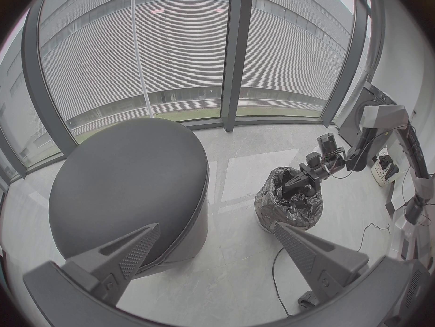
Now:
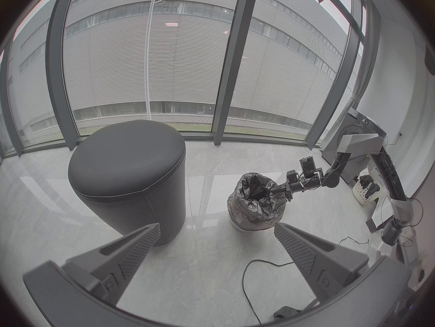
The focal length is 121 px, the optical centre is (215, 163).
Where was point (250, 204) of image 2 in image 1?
[288, 210]
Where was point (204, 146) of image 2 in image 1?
[215, 135]
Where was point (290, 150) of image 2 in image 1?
[307, 129]
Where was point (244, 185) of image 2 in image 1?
[276, 185]
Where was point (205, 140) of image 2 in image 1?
[215, 127]
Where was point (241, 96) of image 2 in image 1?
[251, 73]
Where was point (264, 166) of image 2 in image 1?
[284, 151]
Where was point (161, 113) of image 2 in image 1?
[161, 103]
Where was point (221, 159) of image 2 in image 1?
[236, 148]
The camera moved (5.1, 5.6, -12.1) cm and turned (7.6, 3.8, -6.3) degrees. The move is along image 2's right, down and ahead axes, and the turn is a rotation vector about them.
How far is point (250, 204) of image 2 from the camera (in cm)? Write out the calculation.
Match in image 1: (288, 210)
Lens distortion: too large to triangulate
Estimated depth ~ 44.1 cm
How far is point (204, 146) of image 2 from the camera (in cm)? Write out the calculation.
Match in image 1: (215, 135)
Lens distortion: small
Corrected for the turn = (215, 135) rotated by (-7.6, -3.8, 6.3) degrees = (209, 151)
Parallax in x = 209 - 204 = 5 px, too small to triangulate
Estimated depth ~ 108.4 cm
